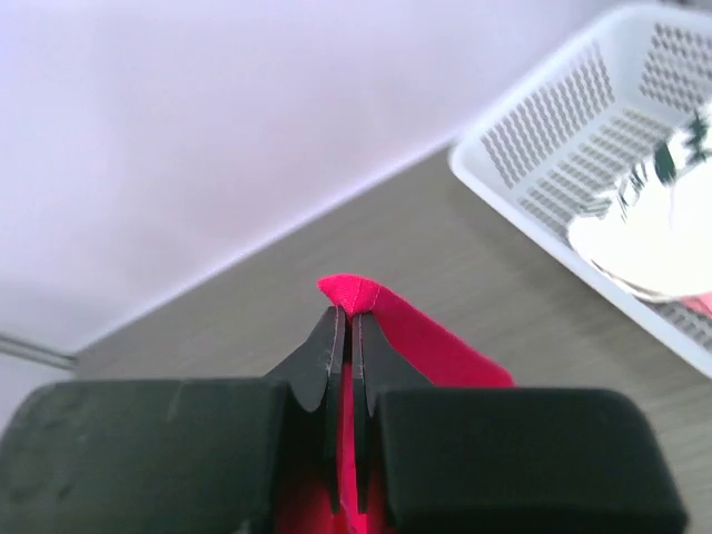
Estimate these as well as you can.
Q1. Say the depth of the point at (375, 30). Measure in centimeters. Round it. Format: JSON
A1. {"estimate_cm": 51}

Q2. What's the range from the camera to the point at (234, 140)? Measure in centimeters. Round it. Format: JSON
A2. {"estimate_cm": 58}

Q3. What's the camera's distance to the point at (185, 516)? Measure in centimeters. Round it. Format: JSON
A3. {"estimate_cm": 3}

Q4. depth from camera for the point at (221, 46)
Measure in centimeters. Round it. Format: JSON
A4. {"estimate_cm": 49}

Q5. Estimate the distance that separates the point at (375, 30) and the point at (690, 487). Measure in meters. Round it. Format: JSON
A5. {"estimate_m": 0.54}

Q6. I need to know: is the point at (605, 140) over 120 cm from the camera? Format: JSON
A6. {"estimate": false}

